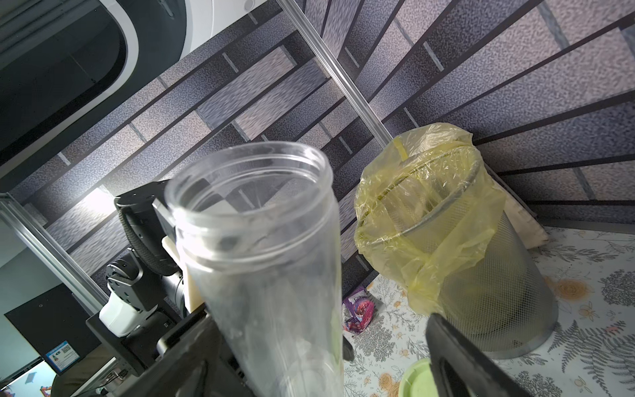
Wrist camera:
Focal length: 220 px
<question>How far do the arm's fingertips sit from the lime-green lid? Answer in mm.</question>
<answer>Roughly 272 millimeters</answer>
